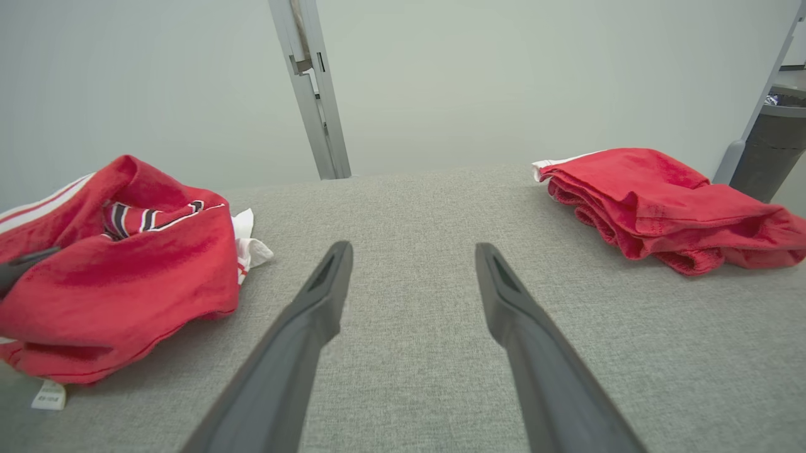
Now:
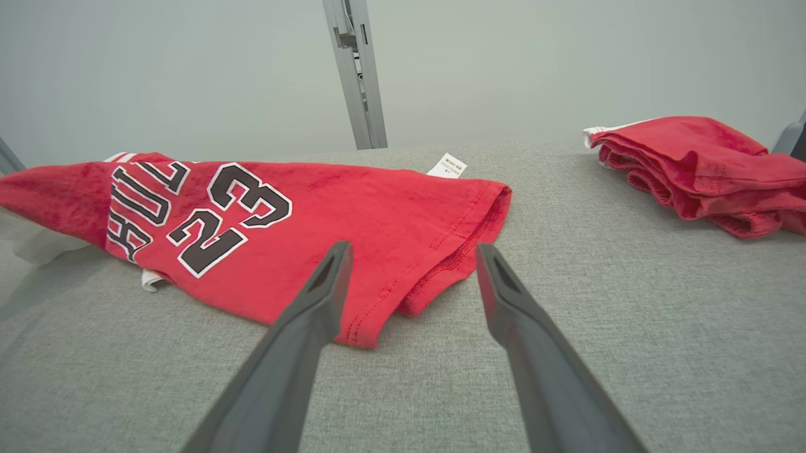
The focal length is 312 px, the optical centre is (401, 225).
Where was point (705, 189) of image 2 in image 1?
[646, 231]
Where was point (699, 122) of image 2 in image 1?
[642, 154]
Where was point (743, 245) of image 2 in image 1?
[688, 282]
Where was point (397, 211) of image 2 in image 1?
hidden
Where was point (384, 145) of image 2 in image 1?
[347, 173]
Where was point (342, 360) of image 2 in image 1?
hidden
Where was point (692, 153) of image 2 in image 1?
[633, 194]
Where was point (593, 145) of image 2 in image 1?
[541, 179]
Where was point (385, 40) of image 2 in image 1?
[343, 68]
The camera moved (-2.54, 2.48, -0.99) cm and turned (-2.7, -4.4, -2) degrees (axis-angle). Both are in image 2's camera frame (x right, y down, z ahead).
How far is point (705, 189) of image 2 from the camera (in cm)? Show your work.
Match in image 1: (646, 231)
Lens distortion: too large to triangulate
Estimated depth ≈ 20.2 cm
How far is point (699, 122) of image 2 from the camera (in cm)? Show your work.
Match in image 1: (642, 154)
Lens distortion: too large to triangulate
Estimated depth ≈ 28.4 cm
